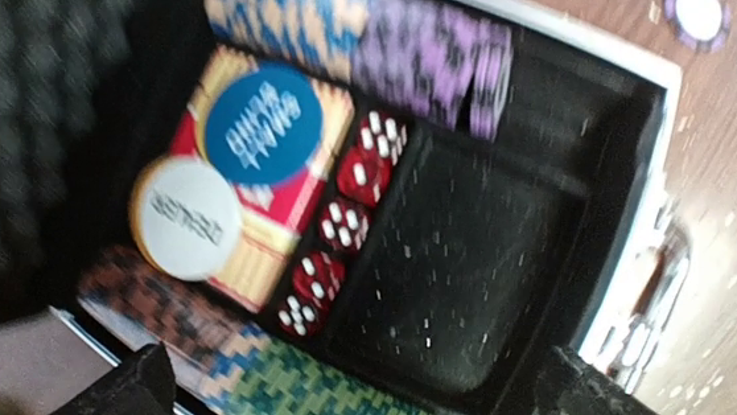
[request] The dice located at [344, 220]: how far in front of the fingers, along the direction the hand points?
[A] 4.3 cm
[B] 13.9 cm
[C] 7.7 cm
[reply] C
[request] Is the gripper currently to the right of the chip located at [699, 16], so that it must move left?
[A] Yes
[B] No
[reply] B
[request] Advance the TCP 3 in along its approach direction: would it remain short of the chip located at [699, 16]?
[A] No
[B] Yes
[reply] B
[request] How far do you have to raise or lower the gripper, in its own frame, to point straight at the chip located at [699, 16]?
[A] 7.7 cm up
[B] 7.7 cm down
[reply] A
